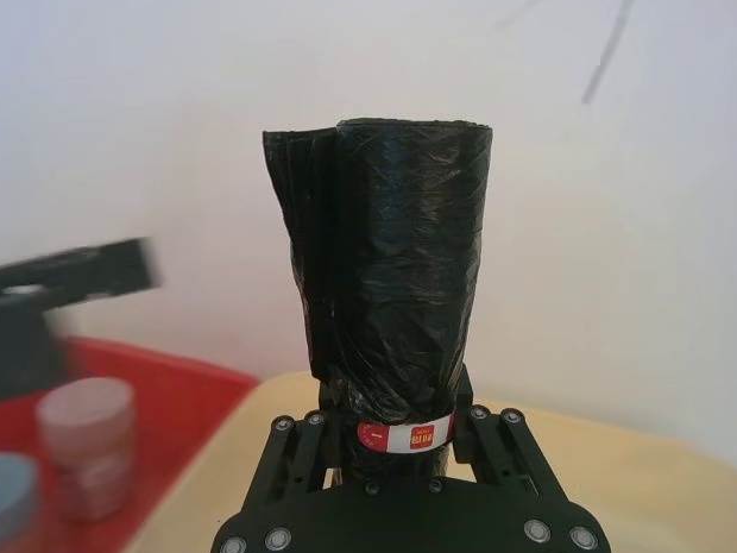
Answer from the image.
[request] How far off is the spot at (634, 177) from whoever took this picture? Report lengths in centimetres.
[reply] 35.2 centimetres.
[request] Is the spot at (545, 353) or is the red-and-white label at (404, 435) the farther one from the camera?
[reply] The spot at (545, 353).
[request] The spot at (195, 489) is how far from the camera? Report lengths in centimetres.
[reply] 26.8 centimetres.
[request] Determine whether the spot at (260, 538) or the spot at (479, 118) is closer to the camera.
[reply] The spot at (260, 538).
[request] Length of the straight line joining the red-and-white label at (404, 435) and the spot at (195, 489)? Report lengths in centimetres.
[reply] 19.1 centimetres.
[request] Estimate depth: the spot at (596, 198). Report lengths in centimetres.
[reply] 36.0 centimetres.
[request] Say whether the spot at (591, 332) is located less than 50 centimetres from the camera that shot this. Reply YES or NO.
[reply] YES.
